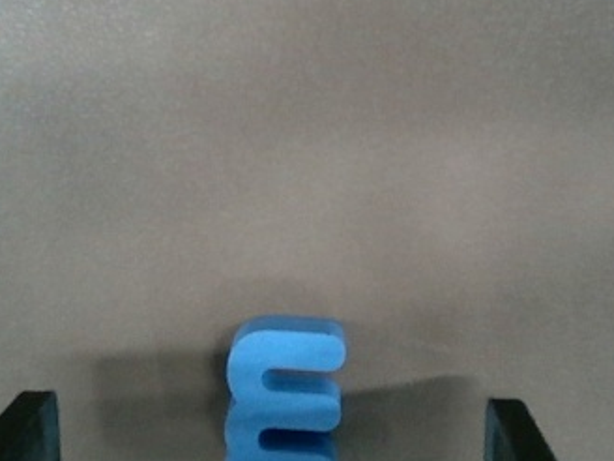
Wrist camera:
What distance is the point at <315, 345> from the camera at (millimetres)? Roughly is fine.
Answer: I'd say 150 mm.
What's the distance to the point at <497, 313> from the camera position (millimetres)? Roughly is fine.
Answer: Maybe 155 mm.
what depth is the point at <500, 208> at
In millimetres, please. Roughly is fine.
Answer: Roughly 148 mm from the viewpoint.
